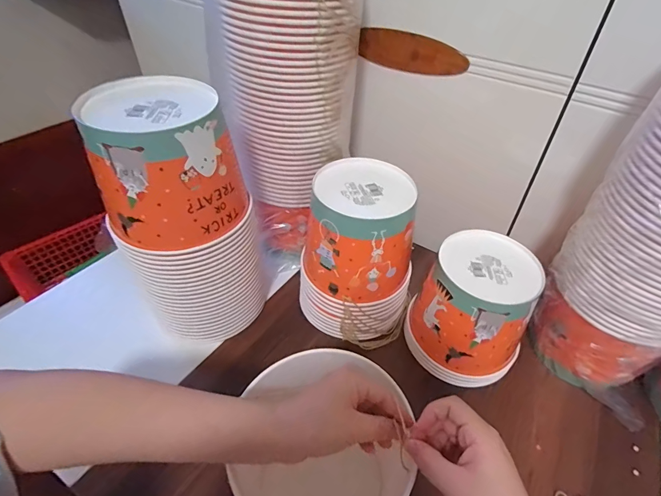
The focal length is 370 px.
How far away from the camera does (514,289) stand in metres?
0.433

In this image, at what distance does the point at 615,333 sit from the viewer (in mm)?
405

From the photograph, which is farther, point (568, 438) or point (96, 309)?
point (96, 309)

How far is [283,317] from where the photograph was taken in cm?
57.9

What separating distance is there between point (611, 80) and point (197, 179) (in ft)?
1.573

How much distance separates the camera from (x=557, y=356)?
1.615ft

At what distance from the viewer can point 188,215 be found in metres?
0.405

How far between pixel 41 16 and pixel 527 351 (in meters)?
1.193

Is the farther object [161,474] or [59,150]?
[59,150]

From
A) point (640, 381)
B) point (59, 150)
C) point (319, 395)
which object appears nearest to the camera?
point (319, 395)

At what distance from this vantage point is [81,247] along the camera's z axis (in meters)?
1.079

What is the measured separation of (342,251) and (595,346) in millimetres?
333

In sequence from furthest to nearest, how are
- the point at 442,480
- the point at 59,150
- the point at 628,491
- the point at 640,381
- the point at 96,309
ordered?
the point at 59,150
the point at 96,309
the point at 640,381
the point at 628,491
the point at 442,480

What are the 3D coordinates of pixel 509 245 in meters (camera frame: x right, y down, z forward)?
(0.243, -0.004, 0.487)

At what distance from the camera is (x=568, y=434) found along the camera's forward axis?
457 mm

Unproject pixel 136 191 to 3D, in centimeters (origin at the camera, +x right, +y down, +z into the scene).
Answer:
(-18.6, -5.5, 38.0)

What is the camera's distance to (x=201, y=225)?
0.419 meters

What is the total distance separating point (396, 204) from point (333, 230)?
3.27 inches

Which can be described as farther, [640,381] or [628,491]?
[640,381]

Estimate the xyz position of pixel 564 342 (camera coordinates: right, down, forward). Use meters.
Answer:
(0.312, 0.125, 0.474)

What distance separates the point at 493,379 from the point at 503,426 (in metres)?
0.059

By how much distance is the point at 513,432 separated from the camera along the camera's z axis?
46.2 cm

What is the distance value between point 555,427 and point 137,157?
57.3cm
